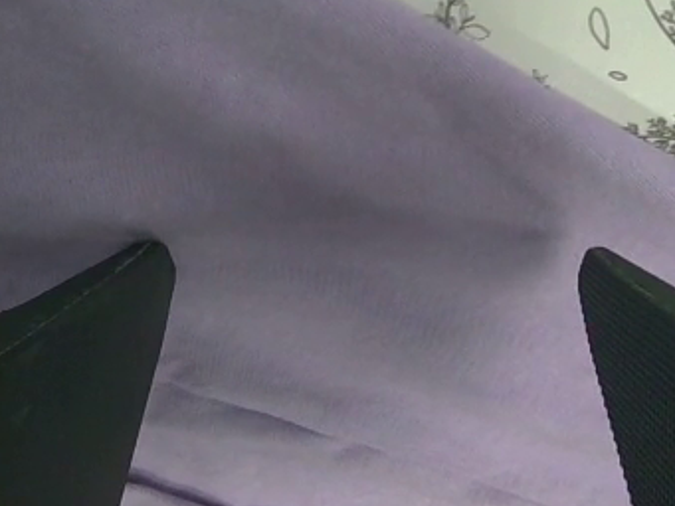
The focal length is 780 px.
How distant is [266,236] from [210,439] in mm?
55

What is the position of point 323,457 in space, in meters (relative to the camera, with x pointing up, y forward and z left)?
(-0.048, 0.191, 0.003)

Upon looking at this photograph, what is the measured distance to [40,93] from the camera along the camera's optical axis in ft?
0.43

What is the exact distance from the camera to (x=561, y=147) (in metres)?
0.15

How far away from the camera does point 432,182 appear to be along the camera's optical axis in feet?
0.50

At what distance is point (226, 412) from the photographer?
0.18 m

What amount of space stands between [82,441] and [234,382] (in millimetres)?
58

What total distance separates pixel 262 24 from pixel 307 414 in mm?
91

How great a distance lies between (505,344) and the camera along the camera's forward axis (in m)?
0.18

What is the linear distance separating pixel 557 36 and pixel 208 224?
0.246 ft

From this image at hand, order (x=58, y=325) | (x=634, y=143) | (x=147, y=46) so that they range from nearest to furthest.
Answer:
(x=58, y=325), (x=147, y=46), (x=634, y=143)

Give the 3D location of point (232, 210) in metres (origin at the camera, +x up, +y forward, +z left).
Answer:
(0.008, 0.149, 0.020)

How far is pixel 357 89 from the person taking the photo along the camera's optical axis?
138 mm

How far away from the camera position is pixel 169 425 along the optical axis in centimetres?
17.6

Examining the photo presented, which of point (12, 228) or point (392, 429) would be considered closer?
point (12, 228)

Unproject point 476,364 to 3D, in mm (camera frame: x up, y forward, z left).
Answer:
(-25, 177, -31)

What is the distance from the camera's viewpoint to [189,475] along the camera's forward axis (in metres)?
0.18

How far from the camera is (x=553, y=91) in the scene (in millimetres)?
146

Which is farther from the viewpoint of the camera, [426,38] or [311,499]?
[311,499]

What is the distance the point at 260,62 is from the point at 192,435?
0.291ft

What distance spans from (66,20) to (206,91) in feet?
0.08

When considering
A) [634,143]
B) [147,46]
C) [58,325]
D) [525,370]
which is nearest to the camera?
[58,325]

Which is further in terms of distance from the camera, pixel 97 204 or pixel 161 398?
pixel 161 398
